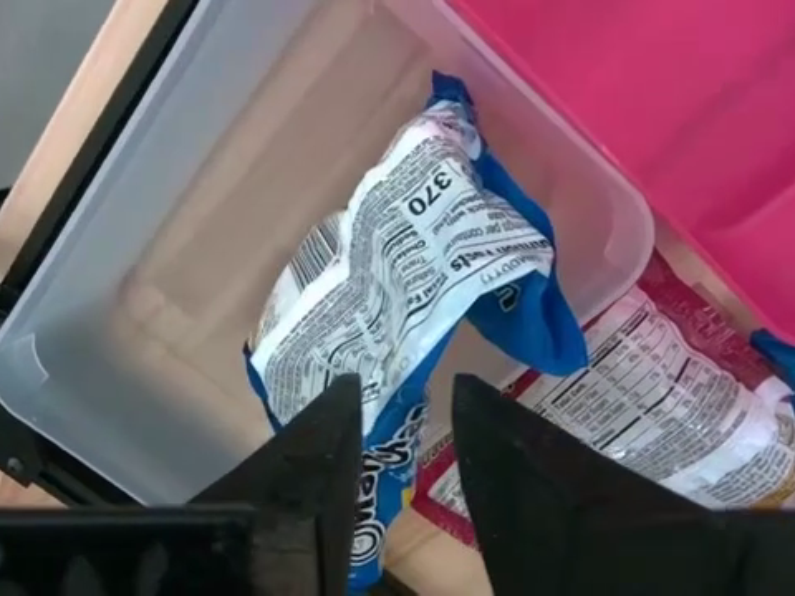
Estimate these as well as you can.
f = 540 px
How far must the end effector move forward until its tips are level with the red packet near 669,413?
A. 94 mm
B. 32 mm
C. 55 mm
C
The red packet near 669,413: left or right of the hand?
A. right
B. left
A
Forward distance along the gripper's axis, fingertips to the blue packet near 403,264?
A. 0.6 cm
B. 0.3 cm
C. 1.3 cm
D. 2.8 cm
D
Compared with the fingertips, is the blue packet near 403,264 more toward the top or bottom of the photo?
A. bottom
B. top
B
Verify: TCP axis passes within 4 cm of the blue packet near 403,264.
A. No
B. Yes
B
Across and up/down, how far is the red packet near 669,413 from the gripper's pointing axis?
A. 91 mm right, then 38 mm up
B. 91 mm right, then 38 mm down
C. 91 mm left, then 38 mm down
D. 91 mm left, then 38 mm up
B
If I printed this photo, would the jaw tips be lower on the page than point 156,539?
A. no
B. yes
A
